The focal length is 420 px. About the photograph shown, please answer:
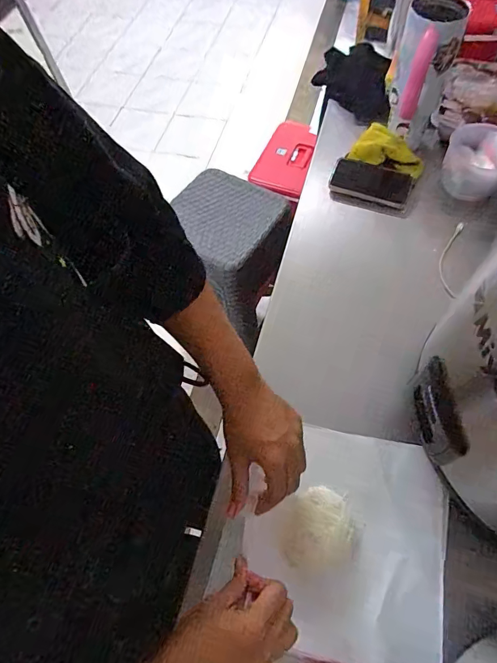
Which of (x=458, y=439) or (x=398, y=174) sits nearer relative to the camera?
(x=458, y=439)

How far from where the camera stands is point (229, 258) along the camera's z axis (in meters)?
1.045

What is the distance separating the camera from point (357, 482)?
1.820 ft

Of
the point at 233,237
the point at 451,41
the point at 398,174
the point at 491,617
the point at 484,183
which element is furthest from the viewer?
the point at 233,237

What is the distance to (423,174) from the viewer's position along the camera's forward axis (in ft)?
2.688

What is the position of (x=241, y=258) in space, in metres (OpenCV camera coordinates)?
(-0.014, -0.186, 1.044)

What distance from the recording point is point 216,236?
42.11 inches

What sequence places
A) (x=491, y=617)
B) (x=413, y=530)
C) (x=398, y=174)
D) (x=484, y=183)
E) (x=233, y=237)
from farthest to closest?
(x=233, y=237) > (x=398, y=174) > (x=484, y=183) > (x=413, y=530) > (x=491, y=617)

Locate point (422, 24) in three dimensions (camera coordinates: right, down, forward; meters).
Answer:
(0.272, -0.480, 0.612)

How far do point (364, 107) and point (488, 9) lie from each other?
502 millimetres

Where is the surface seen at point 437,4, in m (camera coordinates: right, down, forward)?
(0.302, -0.522, 0.623)

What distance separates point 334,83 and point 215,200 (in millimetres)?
407

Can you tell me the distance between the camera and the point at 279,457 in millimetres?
457

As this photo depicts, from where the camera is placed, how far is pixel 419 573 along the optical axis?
0.498m

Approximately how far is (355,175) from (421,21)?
0.900 feet

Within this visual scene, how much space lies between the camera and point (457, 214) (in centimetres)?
77.7

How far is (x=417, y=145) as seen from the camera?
0.804 metres

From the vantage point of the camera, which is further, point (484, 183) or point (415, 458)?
point (484, 183)

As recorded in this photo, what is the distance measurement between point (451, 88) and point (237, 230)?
578mm

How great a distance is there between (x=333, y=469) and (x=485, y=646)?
23.4 centimetres

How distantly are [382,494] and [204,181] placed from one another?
0.910 meters

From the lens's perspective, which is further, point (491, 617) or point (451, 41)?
point (451, 41)

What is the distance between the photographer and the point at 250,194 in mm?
1115
